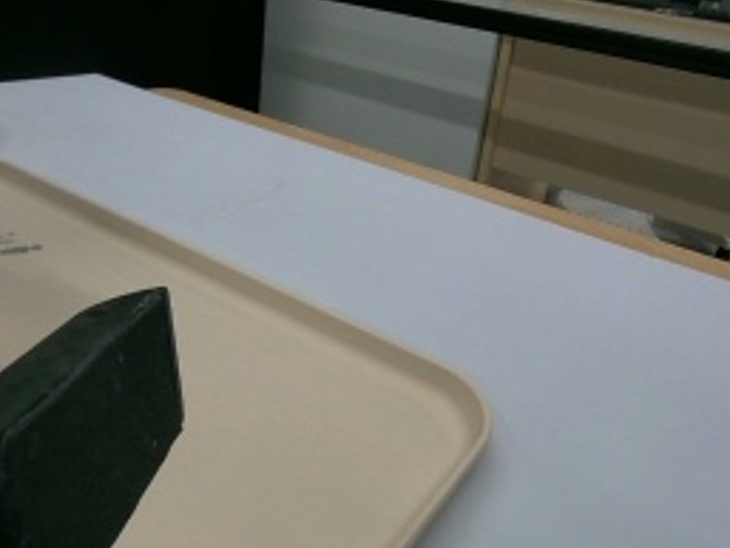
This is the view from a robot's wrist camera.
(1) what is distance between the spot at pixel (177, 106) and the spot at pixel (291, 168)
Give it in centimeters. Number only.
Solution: 19.6
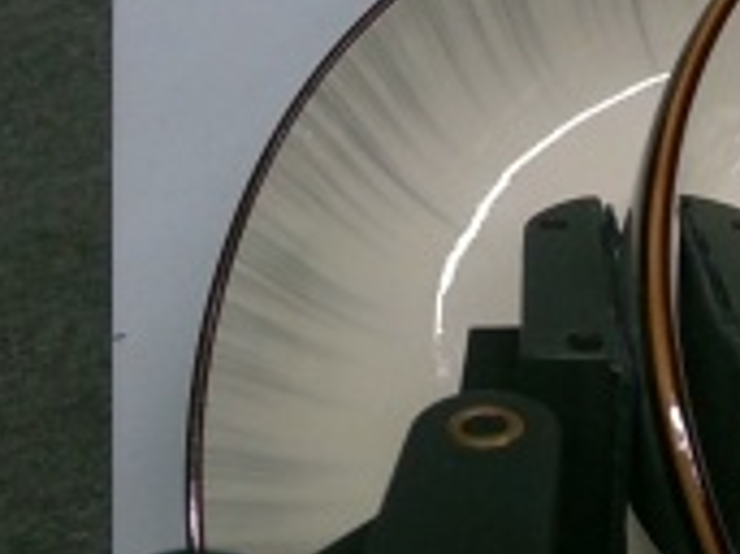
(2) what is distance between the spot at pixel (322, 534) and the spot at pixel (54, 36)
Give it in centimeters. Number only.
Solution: 84.1
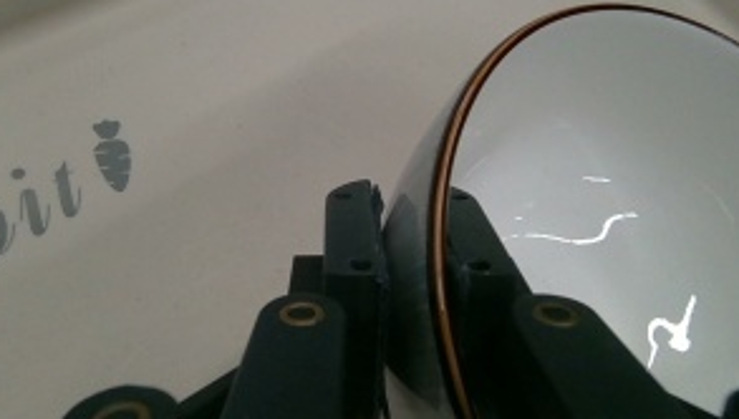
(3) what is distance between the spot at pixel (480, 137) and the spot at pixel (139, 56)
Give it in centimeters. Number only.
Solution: 9.6
